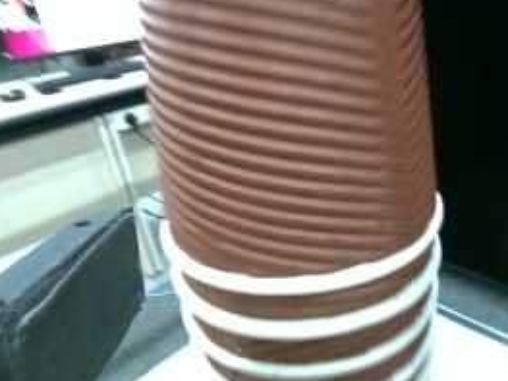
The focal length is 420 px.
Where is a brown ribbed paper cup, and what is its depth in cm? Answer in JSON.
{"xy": [284, 43], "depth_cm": 8.2}
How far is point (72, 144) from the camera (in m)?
1.298
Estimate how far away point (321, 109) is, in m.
0.088
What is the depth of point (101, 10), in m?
1.533
